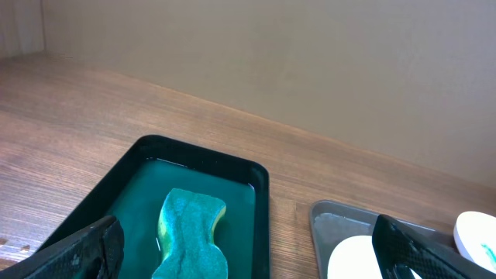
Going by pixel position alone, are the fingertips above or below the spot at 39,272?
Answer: above
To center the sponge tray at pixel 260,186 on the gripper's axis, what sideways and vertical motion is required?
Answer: 16 millimetres right / 146 millimetres down
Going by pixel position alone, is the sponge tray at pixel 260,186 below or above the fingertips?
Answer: above
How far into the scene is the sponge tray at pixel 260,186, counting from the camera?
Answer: about 362 millimetres
